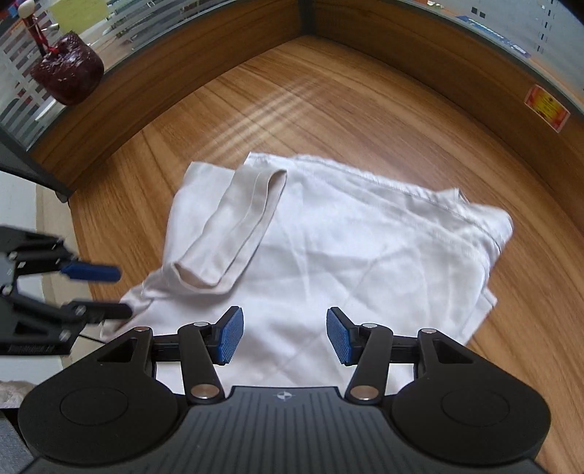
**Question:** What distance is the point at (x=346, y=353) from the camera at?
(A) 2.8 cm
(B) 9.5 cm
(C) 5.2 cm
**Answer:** B

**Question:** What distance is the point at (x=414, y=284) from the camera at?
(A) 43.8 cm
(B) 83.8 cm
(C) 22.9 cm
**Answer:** C

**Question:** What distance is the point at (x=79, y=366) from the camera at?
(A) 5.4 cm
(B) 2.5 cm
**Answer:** A

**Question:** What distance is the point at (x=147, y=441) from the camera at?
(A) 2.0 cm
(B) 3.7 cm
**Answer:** B

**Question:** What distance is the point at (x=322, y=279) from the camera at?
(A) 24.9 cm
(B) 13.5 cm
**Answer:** A

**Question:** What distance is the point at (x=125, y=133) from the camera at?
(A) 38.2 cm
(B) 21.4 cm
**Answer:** A

